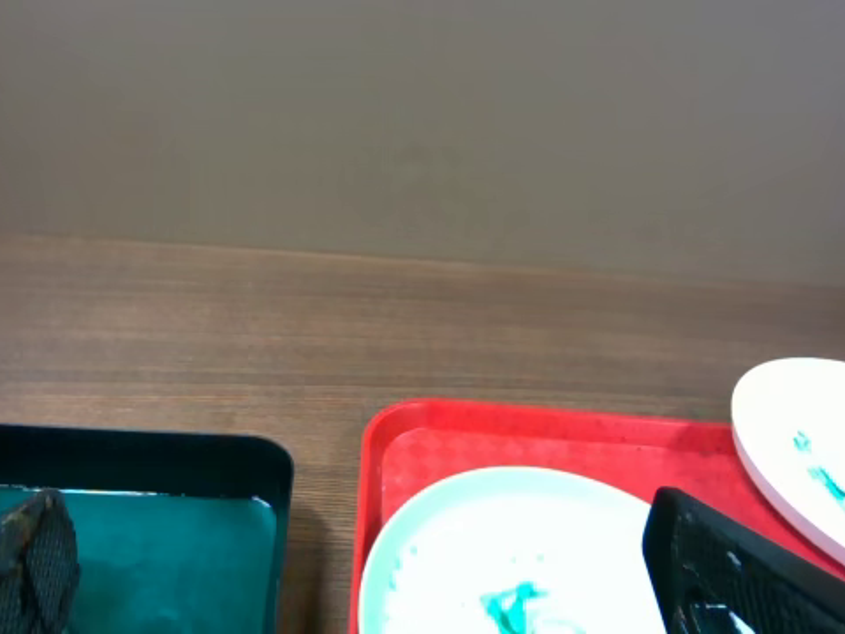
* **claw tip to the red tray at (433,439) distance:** 28.1 centimetres
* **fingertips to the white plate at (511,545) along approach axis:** 14.5 centimetres
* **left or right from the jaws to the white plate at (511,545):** right
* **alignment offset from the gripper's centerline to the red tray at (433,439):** right by 4.6 centimetres and down by 15.9 centimetres
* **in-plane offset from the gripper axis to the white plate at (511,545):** right by 7.8 centimetres and down by 16.5 centimetres
